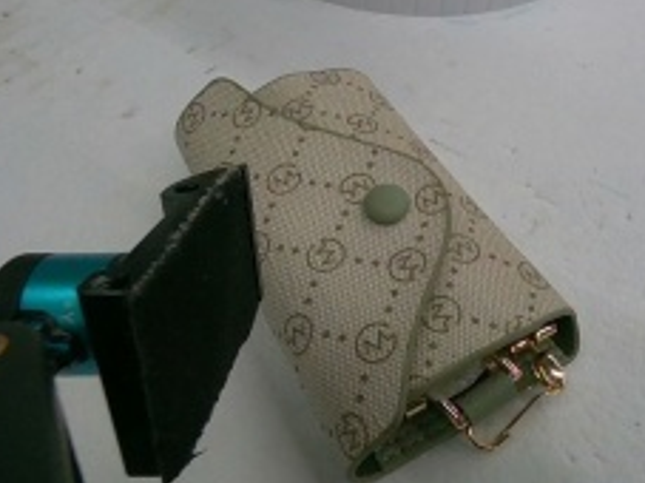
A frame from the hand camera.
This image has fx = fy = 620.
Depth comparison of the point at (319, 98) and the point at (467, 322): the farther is the point at (319, 98).
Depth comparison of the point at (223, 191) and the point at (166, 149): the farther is the point at (166, 149).
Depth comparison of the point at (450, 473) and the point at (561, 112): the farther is the point at (561, 112).
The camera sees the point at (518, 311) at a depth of 0.124 m.
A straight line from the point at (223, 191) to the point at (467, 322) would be 0.055 m long.
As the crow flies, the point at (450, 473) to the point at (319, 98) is 0.100 m.
